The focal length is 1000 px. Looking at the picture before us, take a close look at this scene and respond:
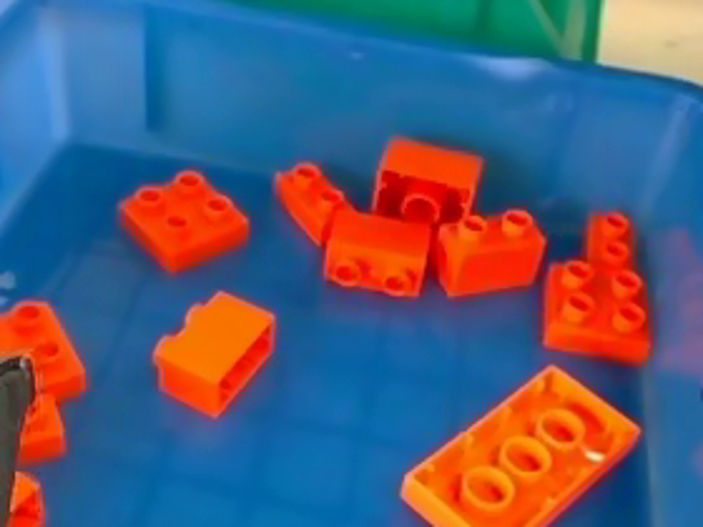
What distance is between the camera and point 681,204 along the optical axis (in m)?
0.302

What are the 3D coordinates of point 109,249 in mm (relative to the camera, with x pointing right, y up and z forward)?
(-75, 4, 303)

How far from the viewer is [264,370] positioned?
27.2cm

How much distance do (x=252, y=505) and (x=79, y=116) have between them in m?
0.165

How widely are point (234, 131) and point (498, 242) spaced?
9.8cm

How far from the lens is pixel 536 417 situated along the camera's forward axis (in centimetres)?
25.5

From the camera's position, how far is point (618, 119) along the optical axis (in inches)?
12.62

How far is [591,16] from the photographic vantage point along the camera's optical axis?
1.350 ft

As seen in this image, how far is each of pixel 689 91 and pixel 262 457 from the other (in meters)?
0.177

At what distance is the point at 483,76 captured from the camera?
0.317 meters

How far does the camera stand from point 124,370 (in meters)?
0.265

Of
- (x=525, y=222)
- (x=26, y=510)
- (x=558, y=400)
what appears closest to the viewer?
(x=26, y=510)

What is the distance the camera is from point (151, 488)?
237mm

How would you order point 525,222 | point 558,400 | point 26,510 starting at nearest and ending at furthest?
point 26,510
point 558,400
point 525,222

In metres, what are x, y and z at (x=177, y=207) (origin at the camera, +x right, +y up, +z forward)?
(-0.055, 0.017, 0.308)

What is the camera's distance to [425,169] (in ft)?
1.011

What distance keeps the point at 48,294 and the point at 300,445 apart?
0.090 metres

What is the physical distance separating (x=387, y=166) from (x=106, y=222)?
91 mm

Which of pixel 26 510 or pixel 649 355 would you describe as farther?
pixel 649 355

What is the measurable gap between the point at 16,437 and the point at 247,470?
157mm

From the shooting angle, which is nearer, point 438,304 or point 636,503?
point 636,503

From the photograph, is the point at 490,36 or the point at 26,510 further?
the point at 490,36

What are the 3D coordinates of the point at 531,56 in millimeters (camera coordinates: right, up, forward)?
(56, 65, 318)
